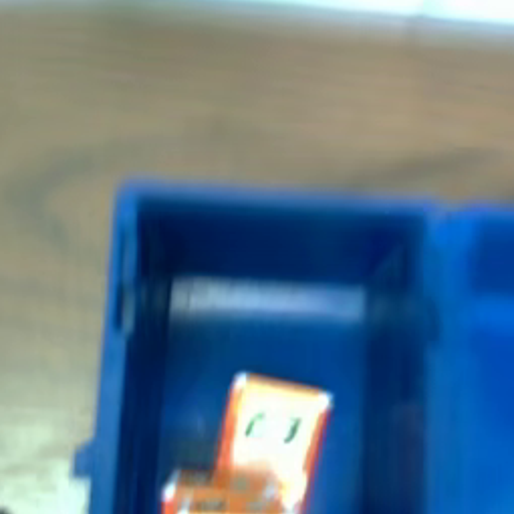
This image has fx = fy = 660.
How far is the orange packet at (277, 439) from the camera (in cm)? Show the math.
Physical size ≈ 3.4 cm
Opposite edges: (225, 424), (317, 451)
Size in the image = √((317 − 225)² + (451 − 424)²) = 96 px
Distance = focal length × physical size / size in the image = 660 × 3.4 / 96 = 23.4 cm
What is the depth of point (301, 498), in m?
0.249
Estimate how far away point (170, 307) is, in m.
0.263
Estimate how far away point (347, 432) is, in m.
0.258
